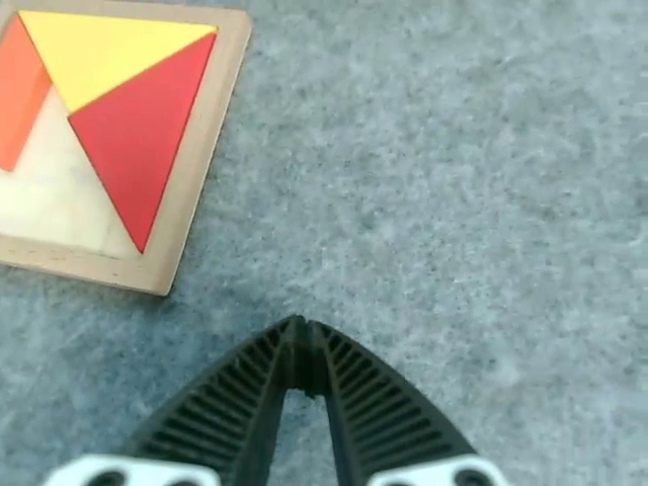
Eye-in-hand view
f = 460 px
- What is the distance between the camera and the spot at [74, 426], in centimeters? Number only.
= 15.4
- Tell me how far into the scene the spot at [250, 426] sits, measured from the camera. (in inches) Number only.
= 3.5
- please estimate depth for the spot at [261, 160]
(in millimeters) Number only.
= 177
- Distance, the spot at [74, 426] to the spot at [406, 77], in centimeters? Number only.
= 17.4
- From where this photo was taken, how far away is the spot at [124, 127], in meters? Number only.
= 0.178
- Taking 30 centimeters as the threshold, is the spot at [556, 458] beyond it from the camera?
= no
